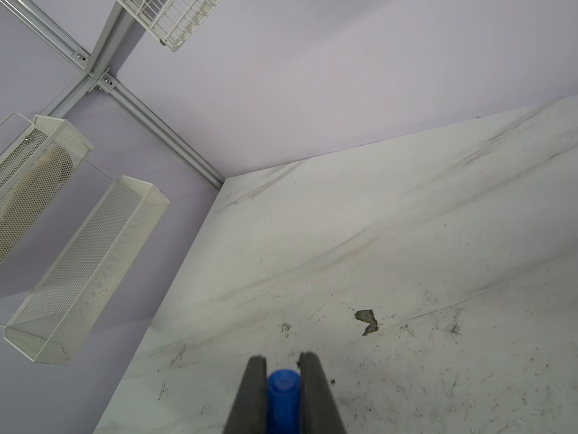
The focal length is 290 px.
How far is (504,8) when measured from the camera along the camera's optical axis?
280 mm

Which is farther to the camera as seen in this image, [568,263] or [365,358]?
[365,358]

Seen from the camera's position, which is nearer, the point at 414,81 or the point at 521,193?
the point at 521,193

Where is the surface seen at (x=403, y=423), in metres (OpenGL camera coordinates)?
(0.102, -0.172, -0.264)

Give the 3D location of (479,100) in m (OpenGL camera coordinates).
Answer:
(0.240, 0.138, -0.361)

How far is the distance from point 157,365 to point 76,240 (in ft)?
0.951

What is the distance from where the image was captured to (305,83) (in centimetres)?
44.6

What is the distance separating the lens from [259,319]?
0.443 meters

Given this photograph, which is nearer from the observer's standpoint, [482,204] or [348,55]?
[482,204]

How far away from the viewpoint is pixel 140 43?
0.515 metres

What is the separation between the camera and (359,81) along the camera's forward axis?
40.5cm

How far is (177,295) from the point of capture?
64.3 centimetres

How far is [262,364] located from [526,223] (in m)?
0.308

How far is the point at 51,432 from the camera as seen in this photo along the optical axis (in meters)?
0.563

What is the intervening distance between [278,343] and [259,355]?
0.035 m

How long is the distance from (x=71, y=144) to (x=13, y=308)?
0.310 metres

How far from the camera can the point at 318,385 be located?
0.258 ft

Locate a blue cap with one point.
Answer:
(282, 404)
